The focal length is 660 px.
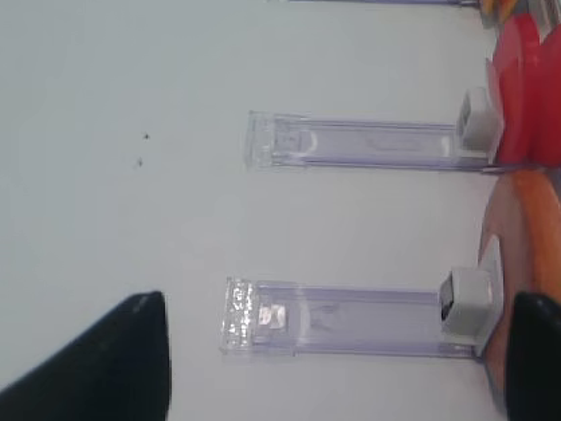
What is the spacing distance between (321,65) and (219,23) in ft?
0.266

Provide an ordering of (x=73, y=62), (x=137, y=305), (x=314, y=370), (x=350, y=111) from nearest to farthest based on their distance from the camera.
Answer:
(x=137, y=305), (x=314, y=370), (x=350, y=111), (x=73, y=62)

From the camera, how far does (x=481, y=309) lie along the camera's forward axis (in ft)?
0.951

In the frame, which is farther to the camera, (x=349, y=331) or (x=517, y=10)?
(x=517, y=10)

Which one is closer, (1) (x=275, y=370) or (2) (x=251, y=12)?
(1) (x=275, y=370)

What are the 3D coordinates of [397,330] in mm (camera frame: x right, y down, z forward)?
(59, 60, 329)

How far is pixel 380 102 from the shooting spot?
1.353 feet

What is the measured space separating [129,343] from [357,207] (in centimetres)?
27.8

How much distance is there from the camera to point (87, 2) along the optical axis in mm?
473

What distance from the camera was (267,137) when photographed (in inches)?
15.74

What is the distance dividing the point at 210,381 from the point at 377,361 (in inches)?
3.17

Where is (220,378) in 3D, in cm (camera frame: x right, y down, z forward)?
(-2.8, 8.0, 32.2)

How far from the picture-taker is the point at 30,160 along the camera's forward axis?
0.397 meters

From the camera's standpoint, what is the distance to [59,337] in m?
0.338

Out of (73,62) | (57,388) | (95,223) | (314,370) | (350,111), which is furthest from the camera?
(73,62)

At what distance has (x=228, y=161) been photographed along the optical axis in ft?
1.283

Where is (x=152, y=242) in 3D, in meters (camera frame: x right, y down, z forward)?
(-0.069, 0.017, 0.365)

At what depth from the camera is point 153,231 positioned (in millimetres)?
368

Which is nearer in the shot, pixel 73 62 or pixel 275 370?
pixel 275 370

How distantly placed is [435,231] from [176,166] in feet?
0.506

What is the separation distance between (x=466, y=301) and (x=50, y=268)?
0.213 metres

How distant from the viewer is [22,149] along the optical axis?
40.2cm

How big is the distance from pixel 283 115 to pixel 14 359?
0.647 feet
